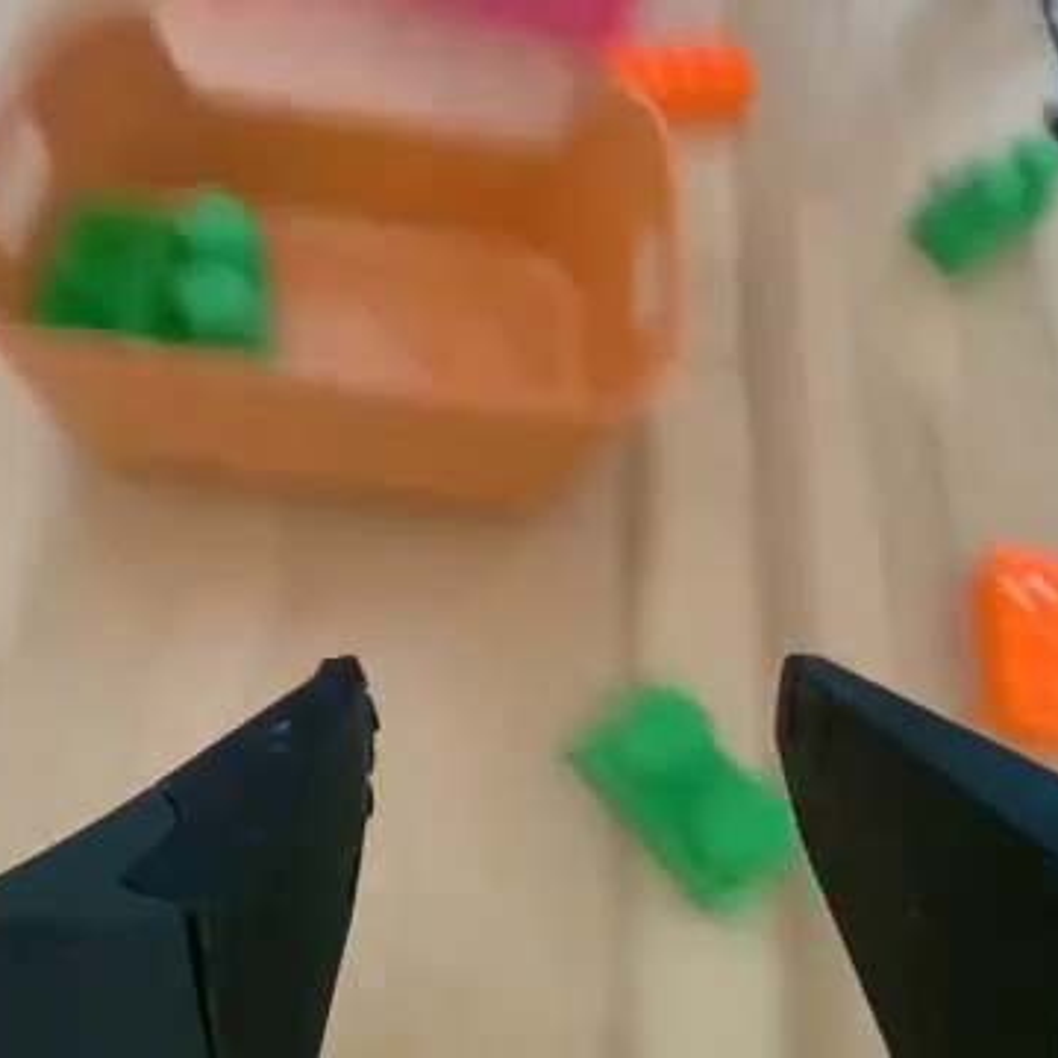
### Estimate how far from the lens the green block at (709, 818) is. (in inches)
10 inches.

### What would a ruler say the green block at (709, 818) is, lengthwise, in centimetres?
6 centimetres.

